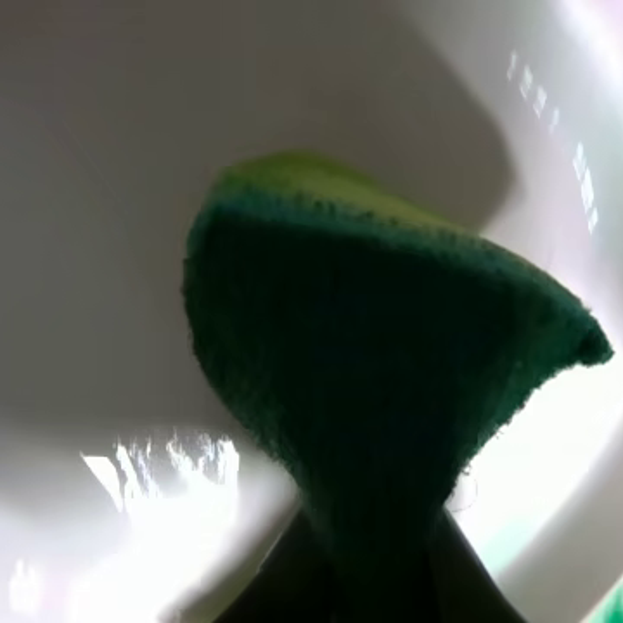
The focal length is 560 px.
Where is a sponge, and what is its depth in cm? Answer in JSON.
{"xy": [367, 381], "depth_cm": 6.8}
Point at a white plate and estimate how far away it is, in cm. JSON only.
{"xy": [23, 208], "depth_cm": 7.5}
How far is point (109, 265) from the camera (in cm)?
8.2
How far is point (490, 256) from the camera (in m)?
0.071
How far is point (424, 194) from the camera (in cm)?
9.8
